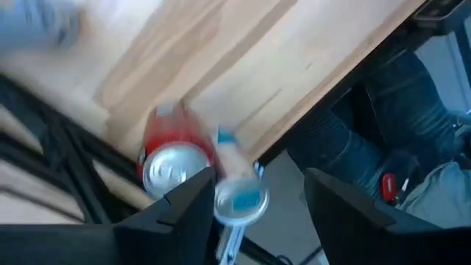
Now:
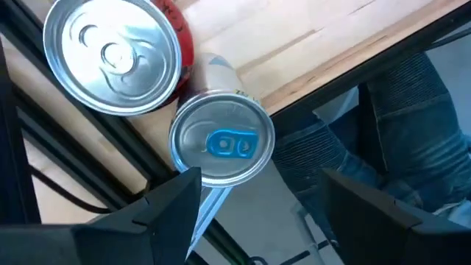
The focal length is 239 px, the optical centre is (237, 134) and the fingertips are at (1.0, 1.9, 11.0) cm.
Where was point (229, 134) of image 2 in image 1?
[243, 196]
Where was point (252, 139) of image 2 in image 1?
[256, 195]
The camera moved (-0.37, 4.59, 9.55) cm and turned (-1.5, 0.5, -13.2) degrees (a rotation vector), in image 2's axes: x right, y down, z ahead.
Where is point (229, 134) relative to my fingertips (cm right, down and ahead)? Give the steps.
Match in image 1: (243, 196)
Lens distortion: small
Without the rotation = (243, 196) rotated by (1.5, -0.5, 13.2) degrees = (227, 189)
Shift in y = 189 − 134 = 55 px
Pixels from centre = 189 − 134 = 55 px
Depth = (focal length × move down − pixels from centre × move ahead) ÷ shift = (239 × 4.59 − 55 × 9.55) ÷ 55 = (1097.01 − 525.25) ÷ 55 = 571.76 ÷ 55 = 10.4 cm
Right of the camera = (x − centre x) × depth ÷ focal length = (229 − 237) × 10.4 ÷ 239 = -0.3 cm
Down from the camera = (y − centre y) × depth ÷ focal length = (134 − 134) × 10.4 ÷ 239 = 0.0 cm
Offset = (right, down, depth) − fingertips = (-0.3, 0.0, 10.4) − (1.0, 1.9, 11.0) = (-1.3, -1.9, -0.6) cm
Is that point where the fingertips would close? no
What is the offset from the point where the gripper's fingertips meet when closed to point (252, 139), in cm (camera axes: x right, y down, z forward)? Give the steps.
Match in image 1: (256, 195)
Lens distortion: small
Without the rotation = (256, 195) rotated by (1.5, -0.5, 13.2) degrees = (240, 191)
Shift in y = 191 − 139 = 52 px
Pixels from centre = 191 − 134 = 57 px
Depth = (focal length × move down − pixels from centre × move ahead) ÷ shift = (239 × 4.59 − 57 × 9.55) ÷ 52 = (1097.01 − 544.35) ÷ 52 = 552.66 ÷ 52 = 10.6 cm
Right of the camera = (x − centre x) × depth ÷ focal length = (252 − 237) × 10.6 ÷ 239 = 0.7 cm
Down from the camera = (y − centre y) × depth ÷ focal length = (139 − 134) × 10.6 ÷ 239 = 0.2 cm
Offset = (right, down, depth) − fingertips = (0.7, 0.2, 10.6) − (1.0, 1.9, 11.0) = (-0.3, -1.7, -0.4) cm
Is that point where the fingertips would close? maybe
